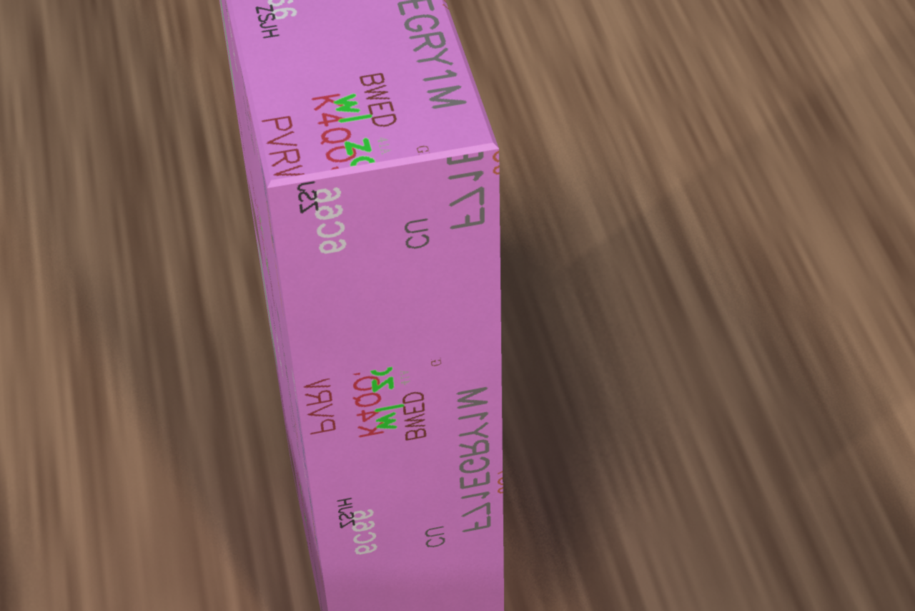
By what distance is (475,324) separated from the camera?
316mm

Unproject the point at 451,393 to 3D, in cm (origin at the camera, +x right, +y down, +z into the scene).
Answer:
(-0.1, 1.6, 32.8)

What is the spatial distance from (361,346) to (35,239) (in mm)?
245

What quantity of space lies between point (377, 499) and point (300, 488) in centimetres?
7.2

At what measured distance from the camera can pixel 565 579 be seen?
1.448 feet

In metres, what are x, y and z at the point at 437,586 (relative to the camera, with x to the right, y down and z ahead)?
(-0.004, 0.060, 0.373)

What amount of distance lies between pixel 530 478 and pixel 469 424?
13.0 centimetres

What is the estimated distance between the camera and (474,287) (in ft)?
1.01

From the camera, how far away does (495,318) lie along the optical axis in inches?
12.45

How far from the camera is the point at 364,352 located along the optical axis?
0.32 meters

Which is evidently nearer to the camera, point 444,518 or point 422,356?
point 422,356

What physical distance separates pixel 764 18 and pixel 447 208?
32.9 centimetres

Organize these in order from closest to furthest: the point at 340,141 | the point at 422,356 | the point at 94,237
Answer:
the point at 340,141 < the point at 422,356 < the point at 94,237

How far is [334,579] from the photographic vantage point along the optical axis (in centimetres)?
36.3

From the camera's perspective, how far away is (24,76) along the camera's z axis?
22.98 inches

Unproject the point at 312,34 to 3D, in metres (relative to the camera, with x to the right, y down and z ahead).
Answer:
(-0.025, -0.048, 0.307)

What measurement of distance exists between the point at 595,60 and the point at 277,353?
221 millimetres

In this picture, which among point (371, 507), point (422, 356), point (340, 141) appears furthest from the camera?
point (371, 507)

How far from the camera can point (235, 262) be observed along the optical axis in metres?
0.52

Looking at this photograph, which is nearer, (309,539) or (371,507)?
(371,507)

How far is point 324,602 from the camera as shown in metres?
0.39

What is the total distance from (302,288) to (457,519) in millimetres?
79

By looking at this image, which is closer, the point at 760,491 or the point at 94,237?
the point at 760,491
